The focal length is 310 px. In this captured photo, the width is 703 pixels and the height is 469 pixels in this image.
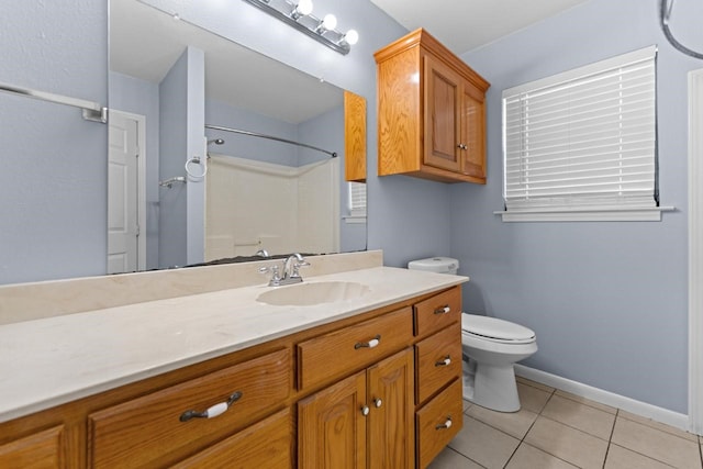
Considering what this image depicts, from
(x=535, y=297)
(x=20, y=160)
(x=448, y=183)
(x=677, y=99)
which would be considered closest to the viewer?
(x=20, y=160)

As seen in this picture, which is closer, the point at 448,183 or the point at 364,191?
the point at 364,191

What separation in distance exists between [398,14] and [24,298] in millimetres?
2322

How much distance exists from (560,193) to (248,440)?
222 cm

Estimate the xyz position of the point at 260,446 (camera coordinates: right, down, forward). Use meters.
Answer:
(-0.21, 0.50, 0.73)

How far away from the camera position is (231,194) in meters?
1.29

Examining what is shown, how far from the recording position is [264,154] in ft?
4.59

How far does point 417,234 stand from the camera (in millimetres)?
2254

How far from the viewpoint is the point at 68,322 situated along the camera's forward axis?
2.68ft

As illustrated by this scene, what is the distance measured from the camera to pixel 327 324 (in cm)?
89

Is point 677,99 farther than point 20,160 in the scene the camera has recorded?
Yes

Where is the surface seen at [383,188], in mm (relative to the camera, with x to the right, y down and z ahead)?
(208, -296, 1976)

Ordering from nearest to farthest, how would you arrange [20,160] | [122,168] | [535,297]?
[20,160] < [122,168] < [535,297]

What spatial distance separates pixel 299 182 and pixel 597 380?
7.11 ft

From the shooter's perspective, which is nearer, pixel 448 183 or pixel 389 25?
pixel 389 25

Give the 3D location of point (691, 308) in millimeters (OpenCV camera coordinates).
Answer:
(1769, 383, 1604)

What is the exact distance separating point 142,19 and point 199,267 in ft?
2.91

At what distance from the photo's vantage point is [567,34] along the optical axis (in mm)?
1996

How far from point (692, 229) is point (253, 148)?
2228mm

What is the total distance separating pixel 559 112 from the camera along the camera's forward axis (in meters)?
2.04

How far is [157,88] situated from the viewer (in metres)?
1.09

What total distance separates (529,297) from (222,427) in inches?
85.2

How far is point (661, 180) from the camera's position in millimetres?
1689
